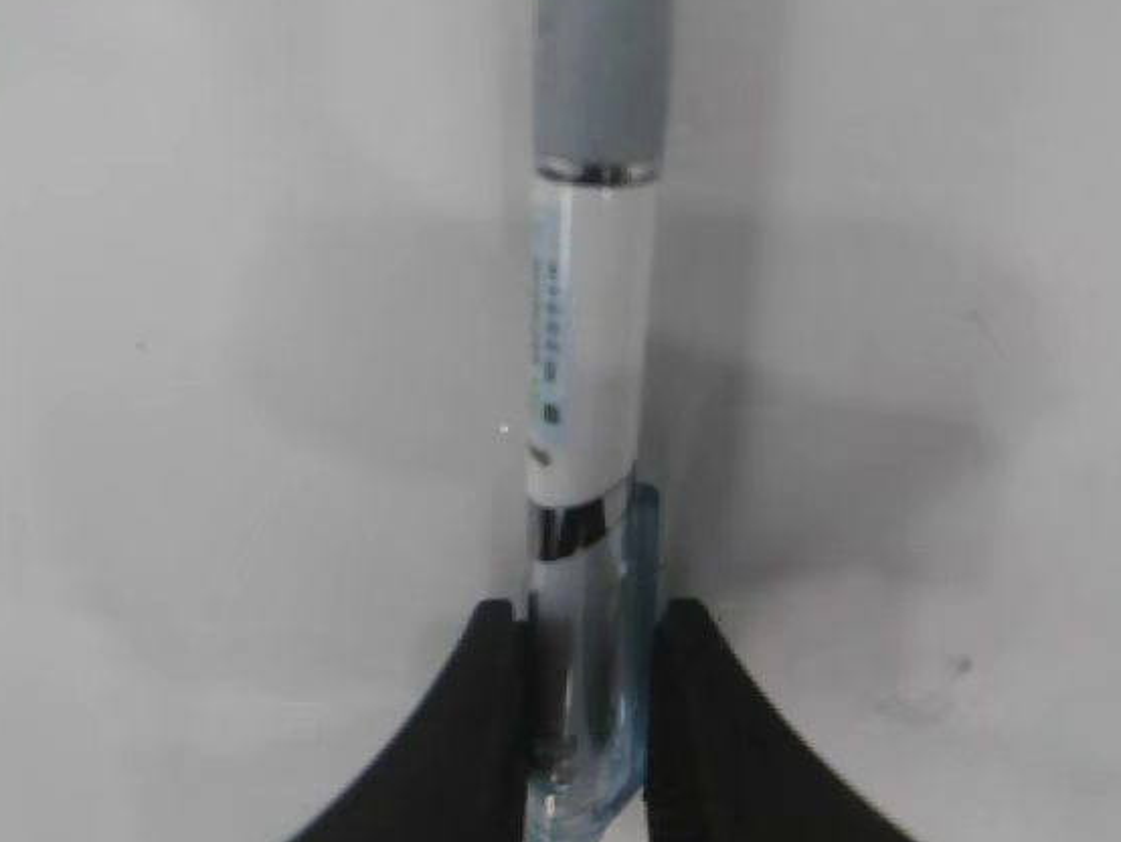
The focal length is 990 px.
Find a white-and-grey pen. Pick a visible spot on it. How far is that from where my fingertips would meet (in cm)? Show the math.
Where the fingertips would meet: at (583, 629), depth ≈ 12.1 cm
White-and-grey pen: at (604, 23), depth ≈ 8.6 cm
Ahead = object depth - fingertip depth = 8.6 - 12.1 = -3.5 cm
Right of the fingertips ≈ 0.2 cm
Down from the fingertips ≈ -6.0 cm
Total distance = √(ahead² + right² + down²) = √((-3.5)² + 0.2² + (-6.0)²) = 6.9 cm
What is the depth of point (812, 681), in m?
0.125
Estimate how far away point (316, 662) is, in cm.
13.0
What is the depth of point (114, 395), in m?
0.115
